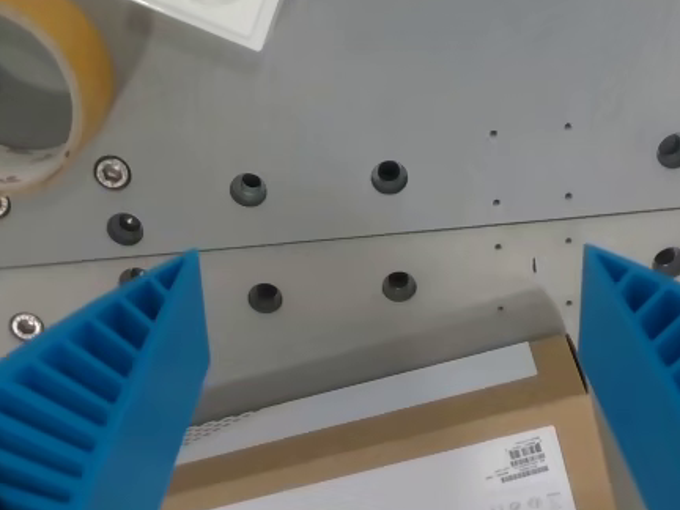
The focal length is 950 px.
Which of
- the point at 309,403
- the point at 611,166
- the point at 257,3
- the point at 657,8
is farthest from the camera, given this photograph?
the point at 309,403

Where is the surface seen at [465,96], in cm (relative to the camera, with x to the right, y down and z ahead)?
(6.0, -7.6, 45.4)

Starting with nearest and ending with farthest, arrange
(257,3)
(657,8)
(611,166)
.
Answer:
(257,3), (657,8), (611,166)

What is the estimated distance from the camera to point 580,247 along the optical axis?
19.09 inches

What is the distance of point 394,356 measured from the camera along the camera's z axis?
0.514 metres

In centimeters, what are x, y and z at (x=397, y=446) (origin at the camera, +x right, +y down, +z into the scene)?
(2.8, 9.4, 46.5)

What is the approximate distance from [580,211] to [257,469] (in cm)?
20.8

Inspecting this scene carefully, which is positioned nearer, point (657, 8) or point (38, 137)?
point (657, 8)

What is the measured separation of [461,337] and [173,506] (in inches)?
6.74

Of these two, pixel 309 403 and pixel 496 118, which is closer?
pixel 496 118

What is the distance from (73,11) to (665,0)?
0.876 ft

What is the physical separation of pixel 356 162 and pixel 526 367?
0.447 feet

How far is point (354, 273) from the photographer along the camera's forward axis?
1.623 ft

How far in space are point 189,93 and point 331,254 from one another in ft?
0.349

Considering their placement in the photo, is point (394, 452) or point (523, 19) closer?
point (523, 19)

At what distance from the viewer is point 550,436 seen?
458mm

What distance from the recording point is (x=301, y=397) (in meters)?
0.529

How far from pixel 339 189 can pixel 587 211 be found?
12.6cm

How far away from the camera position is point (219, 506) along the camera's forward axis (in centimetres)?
47.9

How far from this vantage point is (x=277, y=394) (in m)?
0.527

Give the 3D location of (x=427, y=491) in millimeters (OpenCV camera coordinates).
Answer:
(44, 119, 474)

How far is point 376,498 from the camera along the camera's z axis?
47.6 cm

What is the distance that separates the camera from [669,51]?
44.2cm
